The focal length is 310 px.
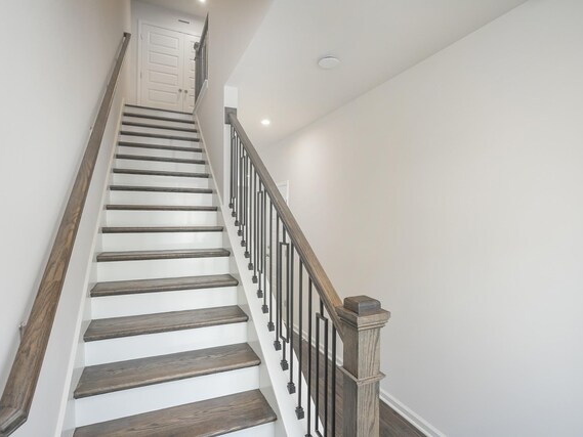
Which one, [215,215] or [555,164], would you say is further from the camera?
[215,215]

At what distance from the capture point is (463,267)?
6.40 ft

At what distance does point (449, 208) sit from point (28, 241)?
2140 mm

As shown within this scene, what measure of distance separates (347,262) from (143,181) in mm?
2064

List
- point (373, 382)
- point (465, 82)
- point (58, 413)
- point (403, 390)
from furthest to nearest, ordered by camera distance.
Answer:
point (403, 390) > point (465, 82) > point (58, 413) > point (373, 382)

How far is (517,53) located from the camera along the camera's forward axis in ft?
5.50

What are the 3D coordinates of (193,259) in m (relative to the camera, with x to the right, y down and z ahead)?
(-0.72, 0.30, 2.30)

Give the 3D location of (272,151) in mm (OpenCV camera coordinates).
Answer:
(-293, -1005, 4741)

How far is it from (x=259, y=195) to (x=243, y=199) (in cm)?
49

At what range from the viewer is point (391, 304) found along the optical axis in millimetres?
2495

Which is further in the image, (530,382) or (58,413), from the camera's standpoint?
(530,382)

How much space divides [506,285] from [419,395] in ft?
3.50

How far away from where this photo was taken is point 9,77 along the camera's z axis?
87cm

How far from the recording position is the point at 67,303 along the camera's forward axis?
1374 millimetres

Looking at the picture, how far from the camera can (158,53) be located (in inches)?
220

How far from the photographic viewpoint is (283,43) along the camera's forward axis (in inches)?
78.9

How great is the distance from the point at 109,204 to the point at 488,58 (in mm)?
2875

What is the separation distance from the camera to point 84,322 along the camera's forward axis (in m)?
1.68

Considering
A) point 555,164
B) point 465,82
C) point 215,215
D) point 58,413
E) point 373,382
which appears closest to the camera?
point 373,382

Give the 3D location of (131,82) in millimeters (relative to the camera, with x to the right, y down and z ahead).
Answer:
(-2676, -2281, 5280)

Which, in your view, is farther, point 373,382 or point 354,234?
point 354,234

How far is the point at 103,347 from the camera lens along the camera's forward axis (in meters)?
1.68

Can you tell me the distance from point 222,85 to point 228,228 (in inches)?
50.5
